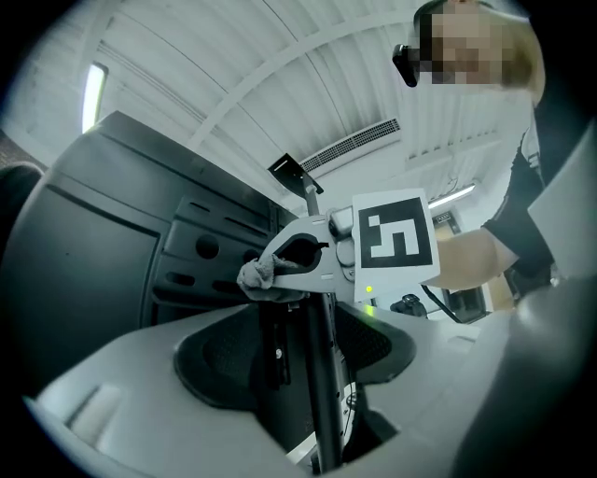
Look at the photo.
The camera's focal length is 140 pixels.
Operator: Any idea how far point <294, 154> is from point <354, 186>? Report lengths in inches.
Robot: ~33.8 in
Operator: Guess how far point <319, 189> is from the lens. Report lengths in inches.
Robot: Estimated at 24.6 in.
Operator: Is point <294, 154> more remote from the camera than point <331, 278>? (yes/no)
Robot: yes
Operator: Find the real distance, not the image one, between point <319, 189> and point <262, 160>. Report lengths in inches.
Robot: About 50.9 in.
